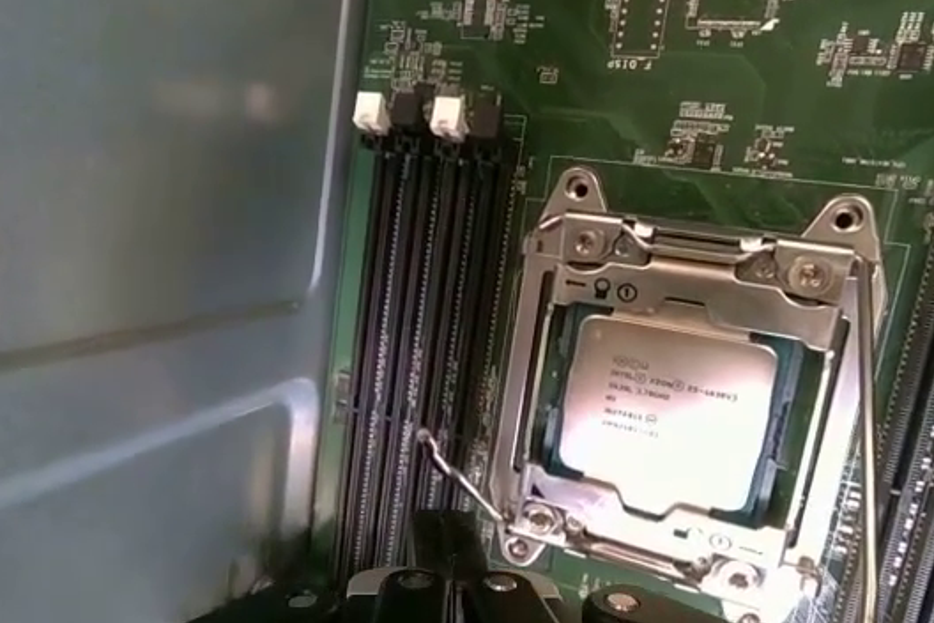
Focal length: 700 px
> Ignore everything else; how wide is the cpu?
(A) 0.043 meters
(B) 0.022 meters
A
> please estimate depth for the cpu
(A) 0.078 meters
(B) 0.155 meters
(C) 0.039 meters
B
